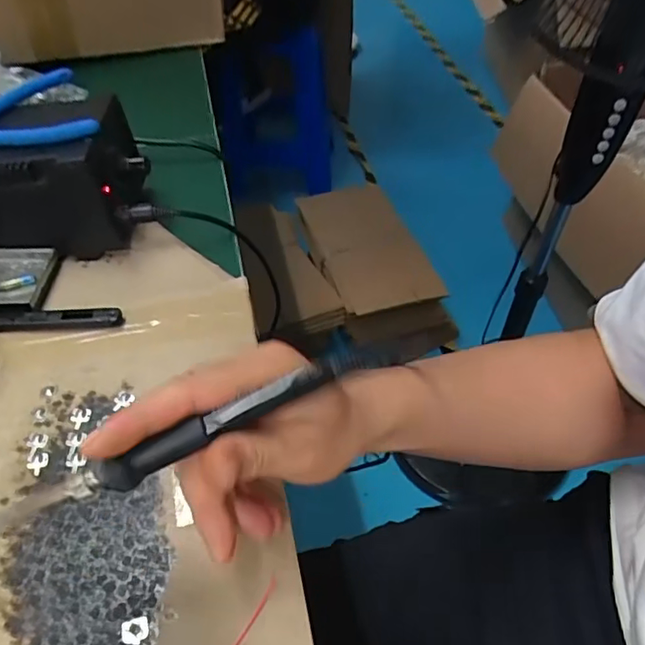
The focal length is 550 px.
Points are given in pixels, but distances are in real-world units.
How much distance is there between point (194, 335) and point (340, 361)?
1013mm

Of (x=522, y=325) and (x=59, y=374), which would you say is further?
(x=522, y=325)

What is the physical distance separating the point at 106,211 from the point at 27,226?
0.224 ft

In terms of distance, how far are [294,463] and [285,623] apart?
0.290 ft

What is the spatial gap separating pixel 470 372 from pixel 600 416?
0.10m

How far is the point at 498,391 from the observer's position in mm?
351

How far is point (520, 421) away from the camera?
356 millimetres

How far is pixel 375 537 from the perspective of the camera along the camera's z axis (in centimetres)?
51.6

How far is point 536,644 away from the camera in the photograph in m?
0.39

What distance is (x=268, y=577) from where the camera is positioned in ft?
0.91

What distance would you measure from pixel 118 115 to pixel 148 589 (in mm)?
424

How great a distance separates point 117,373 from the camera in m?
0.38

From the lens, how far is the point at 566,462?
387 mm

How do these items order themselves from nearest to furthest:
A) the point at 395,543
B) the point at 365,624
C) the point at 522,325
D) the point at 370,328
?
1. the point at 365,624
2. the point at 395,543
3. the point at 522,325
4. the point at 370,328

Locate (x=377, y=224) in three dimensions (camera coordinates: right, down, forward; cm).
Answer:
(13.9, -24.3, 150.2)

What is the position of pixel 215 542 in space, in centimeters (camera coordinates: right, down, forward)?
(-5.1, 10.5, 24.3)

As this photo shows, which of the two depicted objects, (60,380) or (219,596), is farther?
(60,380)

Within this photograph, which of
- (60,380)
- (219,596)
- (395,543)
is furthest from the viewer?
(395,543)

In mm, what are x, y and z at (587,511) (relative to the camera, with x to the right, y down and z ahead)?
(213, 154, 430)

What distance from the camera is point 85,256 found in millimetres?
481

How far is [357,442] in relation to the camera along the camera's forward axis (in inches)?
11.23

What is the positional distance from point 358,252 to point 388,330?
21.5 centimetres

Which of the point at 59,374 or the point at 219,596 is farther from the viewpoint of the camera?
the point at 59,374
